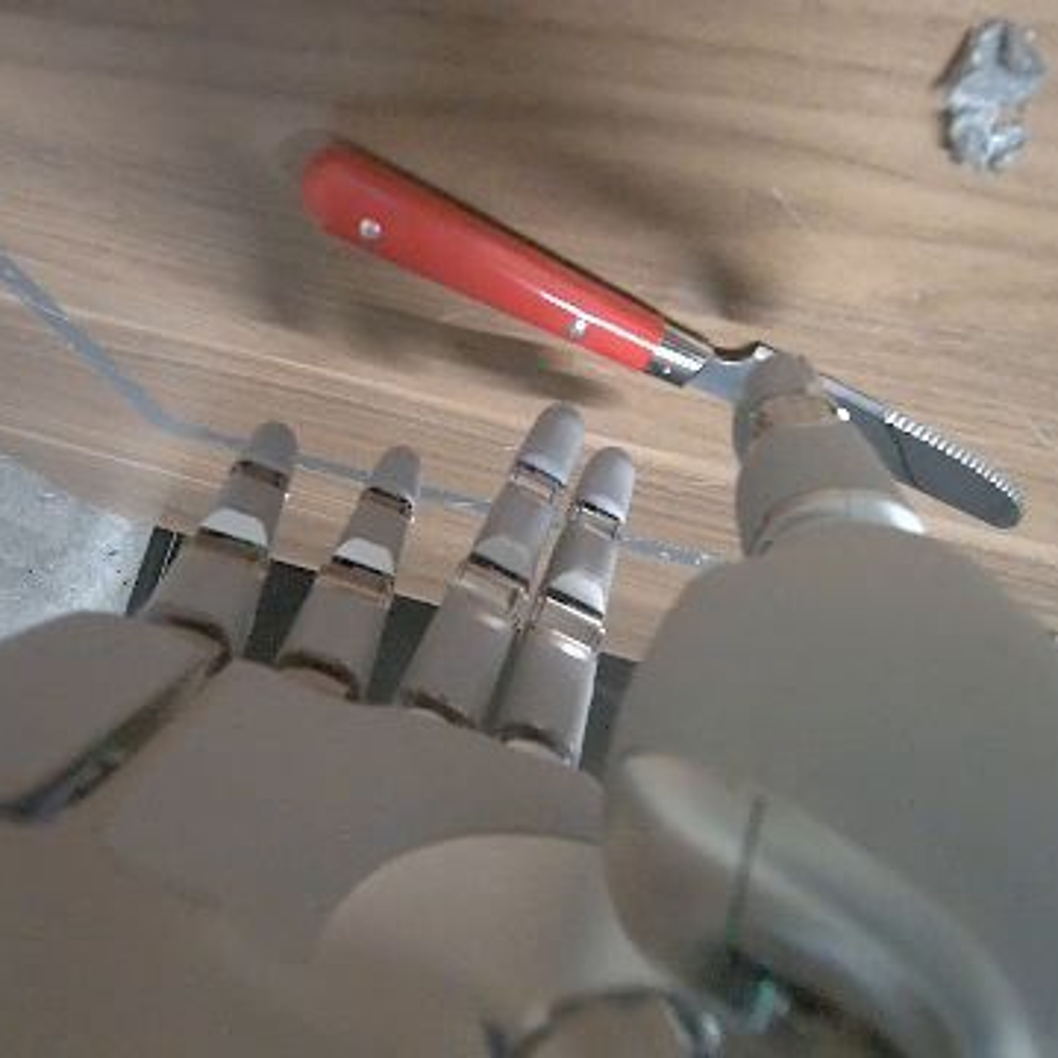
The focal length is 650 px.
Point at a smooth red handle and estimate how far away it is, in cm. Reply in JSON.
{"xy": [377, 207], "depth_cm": 14.2}
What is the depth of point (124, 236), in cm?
19.4
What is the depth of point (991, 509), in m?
0.194
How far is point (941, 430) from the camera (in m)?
0.169
